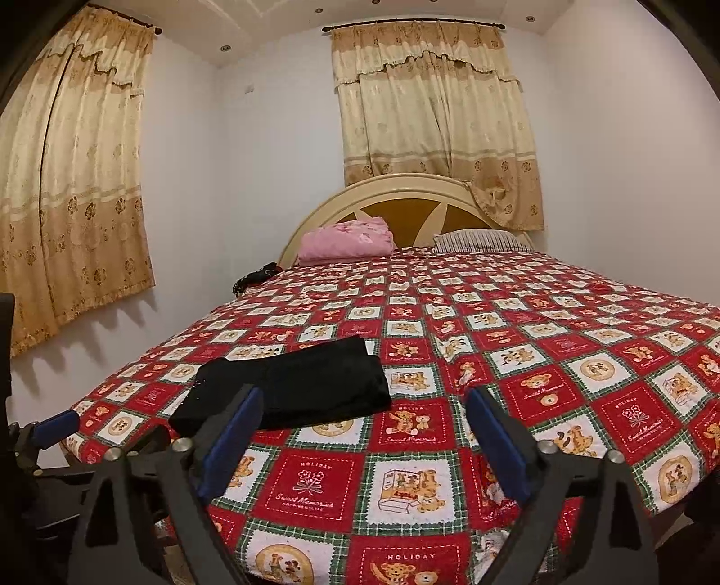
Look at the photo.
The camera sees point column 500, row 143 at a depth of 1.58 m.
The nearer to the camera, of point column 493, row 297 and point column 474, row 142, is point column 493, row 297.
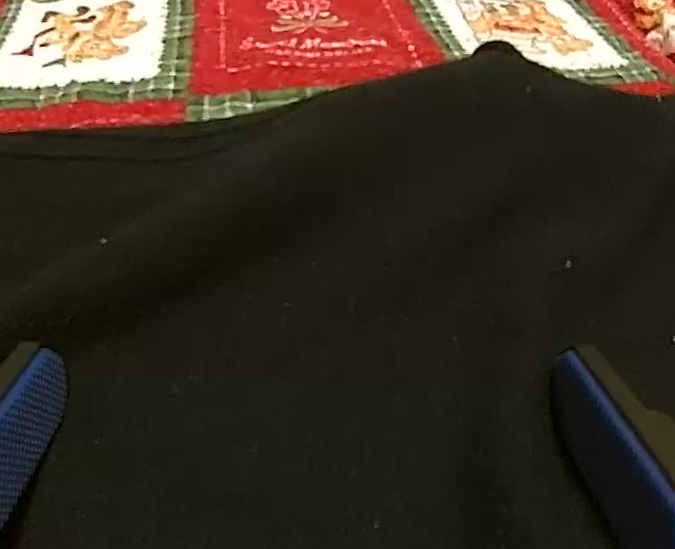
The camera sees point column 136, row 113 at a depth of 0.17 m.
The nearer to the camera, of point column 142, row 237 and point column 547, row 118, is point column 142, row 237.
